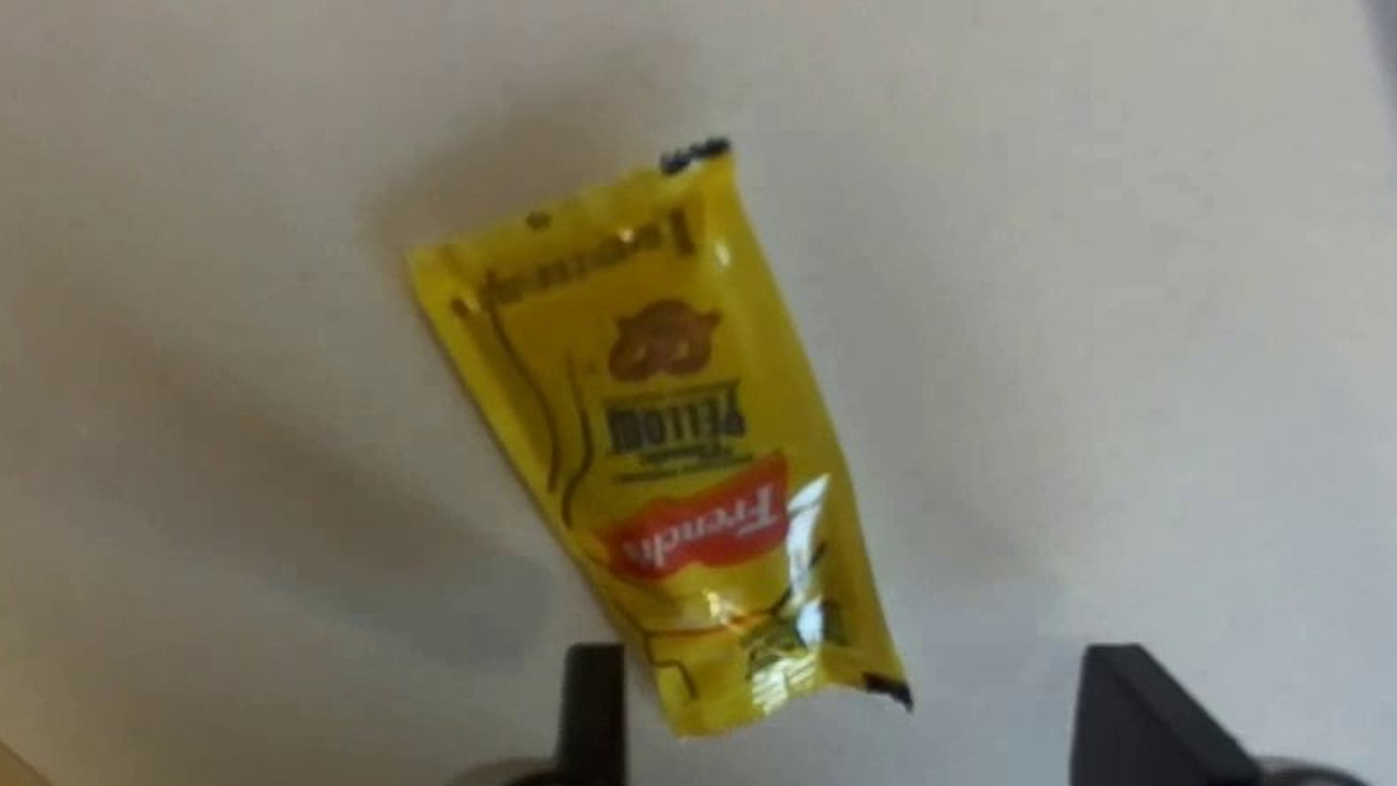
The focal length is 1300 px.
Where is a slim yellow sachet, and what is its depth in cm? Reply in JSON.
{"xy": [605, 308], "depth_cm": 13.8}
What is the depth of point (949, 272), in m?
0.141
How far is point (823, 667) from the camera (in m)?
0.174
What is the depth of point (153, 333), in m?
0.147
